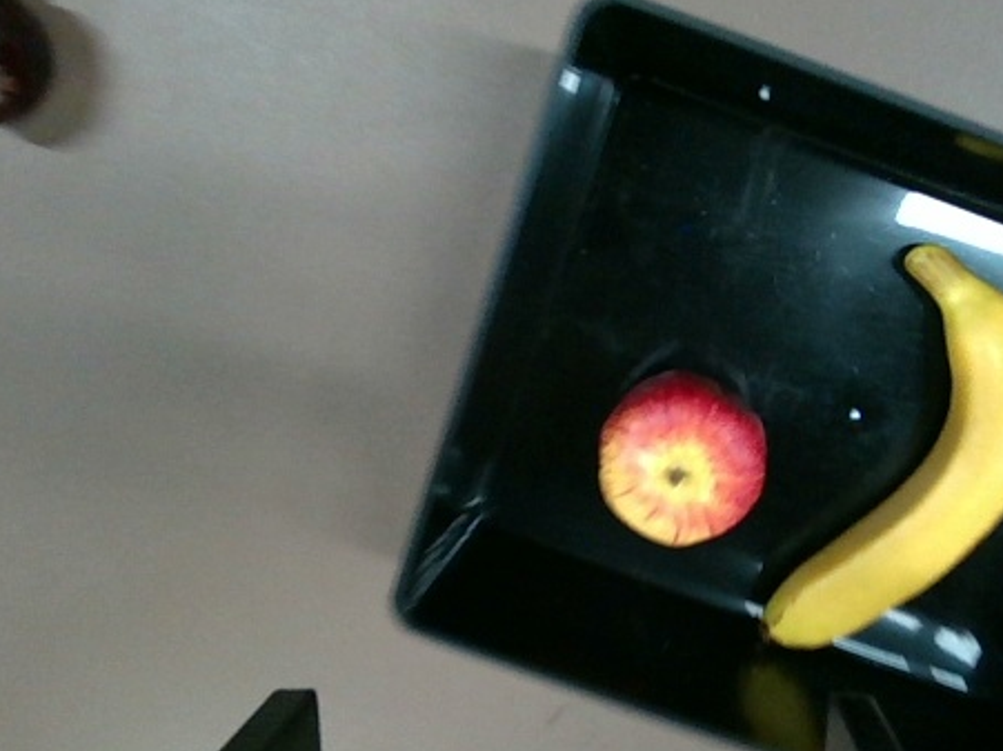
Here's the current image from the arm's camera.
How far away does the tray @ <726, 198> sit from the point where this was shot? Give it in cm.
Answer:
37.5 centimetres, roughly.
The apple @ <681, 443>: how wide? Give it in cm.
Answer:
Approximately 6.7 centimetres.
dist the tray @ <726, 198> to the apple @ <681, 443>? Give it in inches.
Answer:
~4.5 inches
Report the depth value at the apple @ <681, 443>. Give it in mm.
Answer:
Estimated at 335 millimetres.
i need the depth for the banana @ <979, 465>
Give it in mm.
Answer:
It's about 355 millimetres away.
